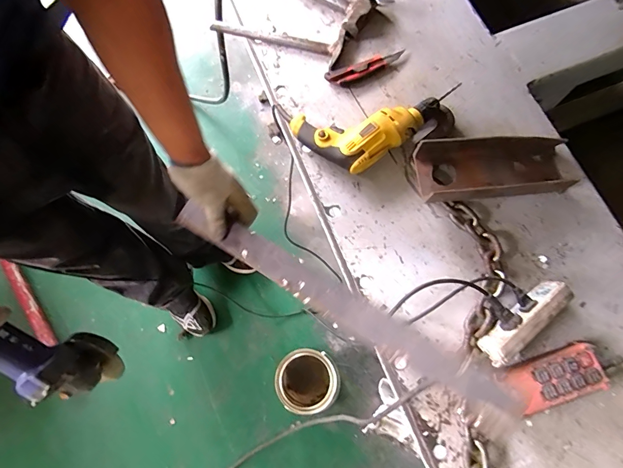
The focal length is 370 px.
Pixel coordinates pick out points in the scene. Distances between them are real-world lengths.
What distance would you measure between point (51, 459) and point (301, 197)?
3.495ft

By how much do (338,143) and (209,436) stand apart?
89.7 centimetres

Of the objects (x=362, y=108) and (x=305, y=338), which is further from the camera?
(x=305, y=338)

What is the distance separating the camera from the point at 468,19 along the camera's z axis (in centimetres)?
82.9

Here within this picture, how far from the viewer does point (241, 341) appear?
3.727 feet

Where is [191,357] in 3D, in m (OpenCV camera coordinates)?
(-0.372, 0.382, 1.131)

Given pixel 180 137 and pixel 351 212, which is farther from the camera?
pixel 351 212

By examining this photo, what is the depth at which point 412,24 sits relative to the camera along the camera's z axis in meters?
0.829

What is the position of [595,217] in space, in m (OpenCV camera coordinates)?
(0.531, -0.031, 0.683)

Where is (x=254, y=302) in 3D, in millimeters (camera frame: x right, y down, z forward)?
(-182, 217, 1160)

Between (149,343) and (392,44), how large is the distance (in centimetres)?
107.9

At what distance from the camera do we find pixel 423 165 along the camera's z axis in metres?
0.675

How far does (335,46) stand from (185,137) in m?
0.469

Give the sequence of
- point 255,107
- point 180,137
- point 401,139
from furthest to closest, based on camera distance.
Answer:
point 255,107 → point 401,139 → point 180,137

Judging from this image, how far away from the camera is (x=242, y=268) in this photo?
117.6 cm

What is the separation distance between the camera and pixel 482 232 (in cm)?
66.4

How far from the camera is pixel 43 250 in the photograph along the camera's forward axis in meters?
0.632

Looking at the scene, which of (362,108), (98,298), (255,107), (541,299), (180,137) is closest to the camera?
(180,137)

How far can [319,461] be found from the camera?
1042 millimetres

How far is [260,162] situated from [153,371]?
0.765 metres

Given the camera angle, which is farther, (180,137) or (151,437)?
(151,437)

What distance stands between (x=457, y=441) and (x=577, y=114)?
1.423 m

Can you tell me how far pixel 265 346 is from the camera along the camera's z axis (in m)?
1.123
